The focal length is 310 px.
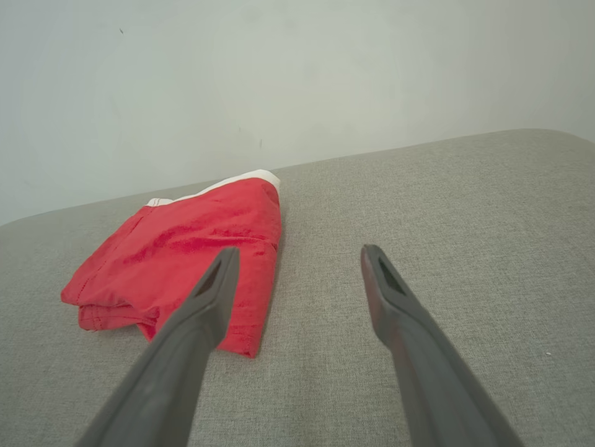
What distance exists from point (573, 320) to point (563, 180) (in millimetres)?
187

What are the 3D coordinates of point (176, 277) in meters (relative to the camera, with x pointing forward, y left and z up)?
(0.233, 0.093, -0.041)

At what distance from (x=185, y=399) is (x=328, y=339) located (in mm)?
151

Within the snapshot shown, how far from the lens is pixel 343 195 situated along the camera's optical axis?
1.138ft

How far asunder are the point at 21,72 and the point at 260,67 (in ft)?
1.588

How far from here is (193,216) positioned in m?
0.273

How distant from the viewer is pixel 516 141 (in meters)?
0.396

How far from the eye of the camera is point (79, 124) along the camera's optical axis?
0.658m

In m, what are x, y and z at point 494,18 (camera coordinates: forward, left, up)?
(0.494, -0.324, 0.338)

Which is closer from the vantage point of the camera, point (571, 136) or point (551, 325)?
point (551, 325)

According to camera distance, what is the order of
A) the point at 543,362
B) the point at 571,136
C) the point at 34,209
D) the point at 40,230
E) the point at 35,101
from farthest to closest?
the point at 34,209 > the point at 35,101 > the point at 40,230 > the point at 571,136 > the point at 543,362

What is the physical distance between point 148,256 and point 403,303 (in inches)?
9.22

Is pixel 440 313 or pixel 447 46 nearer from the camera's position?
pixel 440 313

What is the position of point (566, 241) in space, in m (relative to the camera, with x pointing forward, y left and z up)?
(0.222, -0.211, -0.014)

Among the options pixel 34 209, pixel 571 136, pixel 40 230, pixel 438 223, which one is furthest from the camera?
pixel 34 209

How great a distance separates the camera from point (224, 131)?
636mm

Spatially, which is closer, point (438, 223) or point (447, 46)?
point (438, 223)

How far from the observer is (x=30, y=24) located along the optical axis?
57.2 cm

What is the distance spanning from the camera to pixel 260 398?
18.1 centimetres

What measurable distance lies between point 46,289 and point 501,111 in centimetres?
75.0

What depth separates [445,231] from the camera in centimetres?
25.9

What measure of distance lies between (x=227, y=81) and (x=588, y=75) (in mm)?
656

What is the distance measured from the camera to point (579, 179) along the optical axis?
29.0cm
